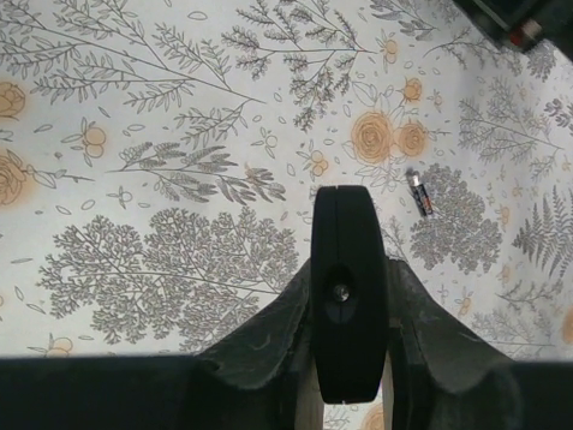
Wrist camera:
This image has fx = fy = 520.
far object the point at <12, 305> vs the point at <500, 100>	the point at <500, 100>
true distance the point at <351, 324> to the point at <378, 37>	0.33 meters
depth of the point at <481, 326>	0.47 meters
